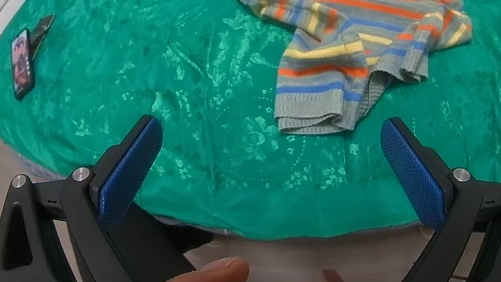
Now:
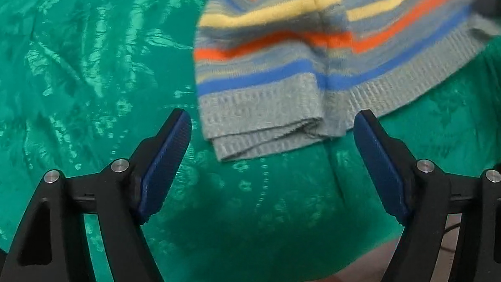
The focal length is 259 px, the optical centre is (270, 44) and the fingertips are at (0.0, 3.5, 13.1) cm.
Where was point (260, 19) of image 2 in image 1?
[316, 55]
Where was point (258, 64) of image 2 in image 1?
[313, 81]
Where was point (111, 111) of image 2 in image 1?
[221, 95]
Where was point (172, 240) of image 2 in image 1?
[235, 179]
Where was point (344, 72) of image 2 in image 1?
[358, 91]
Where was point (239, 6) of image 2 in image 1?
[308, 46]
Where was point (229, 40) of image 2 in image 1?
[299, 66]
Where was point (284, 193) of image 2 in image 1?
[312, 161]
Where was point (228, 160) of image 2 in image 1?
[284, 132]
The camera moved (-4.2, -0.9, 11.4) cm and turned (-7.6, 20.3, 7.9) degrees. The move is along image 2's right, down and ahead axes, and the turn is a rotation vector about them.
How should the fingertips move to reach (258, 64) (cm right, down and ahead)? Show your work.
Match in image 1: (313, 81)
Lens distortion: small
Corrected for the turn = (313, 81) rotated by (7.6, -20.3, -7.9) degrees = (223, 46)
Shift in x = 223 - 258 = -35 px
Pixels from centre = 223 - 270 = -47 px
Depth = (focal length * move right - pixels from centre * move ahead) / shift = (259 * (-4.2) - (-47) * 11.4) / (-35) = (-1087.8 - (-535.8)) / (-35) = -552 / (-35) = 15.8 cm
Right of the camera = (x - centre x) * depth / focal length = (258 - 270) * 15.8 / 259 = -0.7 cm
Down from the camera = (y - centre y) * depth / focal length = (64 - 44) * 15.8 / 259 = 1.2 cm
Offset = (right, down, depth) - fingertips = (-0.7, 1.2, 15.8) - (0.0, 3.5, 13.1) = (-0.7, -2.3, 2.7) cm
If I closed now, would that point be between the fingertips? no
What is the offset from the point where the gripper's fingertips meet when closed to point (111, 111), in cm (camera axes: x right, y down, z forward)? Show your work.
Match in image 1: (221, 95)
Lens distortion: too large to triangulate
Depth: about 14.8 cm
Right of the camera: about -10.8 cm
Down from the camera: about 4.6 cm
Offset = (right, down, depth) - fingertips = (-10.8, 4.6, 14.8) - (0.0, 3.5, 13.1) = (-10.8, 1.1, 1.7) cm
If I closed now, would that point be between the fingertips? no
